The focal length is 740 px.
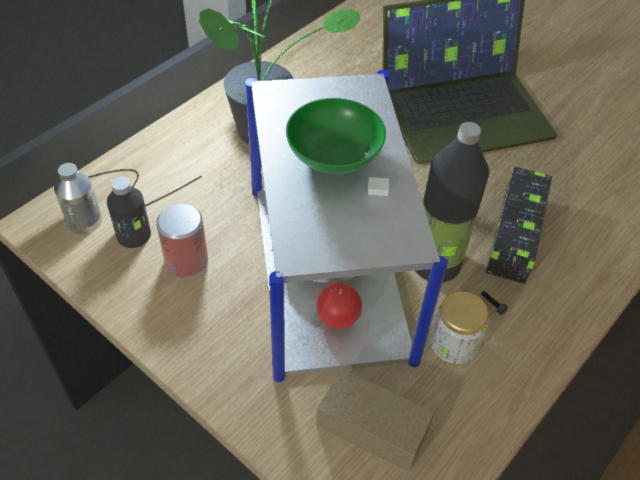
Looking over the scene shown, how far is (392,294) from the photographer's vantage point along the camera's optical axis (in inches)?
47.96

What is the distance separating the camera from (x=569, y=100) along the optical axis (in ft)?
5.146

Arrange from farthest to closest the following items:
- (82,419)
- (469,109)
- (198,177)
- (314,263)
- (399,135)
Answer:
(82,419) > (469,109) > (198,177) > (399,135) > (314,263)

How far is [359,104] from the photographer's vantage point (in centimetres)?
107.7

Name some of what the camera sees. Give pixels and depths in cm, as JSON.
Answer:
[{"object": "laptop", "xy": [459, 74], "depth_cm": 156.3}, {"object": "bowl", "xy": [335, 135], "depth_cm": 109.1}]

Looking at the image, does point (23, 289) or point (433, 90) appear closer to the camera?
point (23, 289)

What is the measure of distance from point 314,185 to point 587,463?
1194mm

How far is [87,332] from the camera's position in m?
1.701

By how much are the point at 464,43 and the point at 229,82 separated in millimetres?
503

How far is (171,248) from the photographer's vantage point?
3.880 ft

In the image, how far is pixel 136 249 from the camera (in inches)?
50.34

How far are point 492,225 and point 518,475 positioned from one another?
0.759 meters

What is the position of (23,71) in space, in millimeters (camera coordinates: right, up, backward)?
(-1078, 613, -2674)

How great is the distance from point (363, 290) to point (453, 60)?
59.7cm

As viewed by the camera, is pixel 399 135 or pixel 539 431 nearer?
pixel 399 135

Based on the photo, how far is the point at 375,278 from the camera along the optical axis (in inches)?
48.73

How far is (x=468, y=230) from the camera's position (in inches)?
45.72

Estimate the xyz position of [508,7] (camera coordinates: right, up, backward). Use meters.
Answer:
(0.386, 0.476, -1.506)
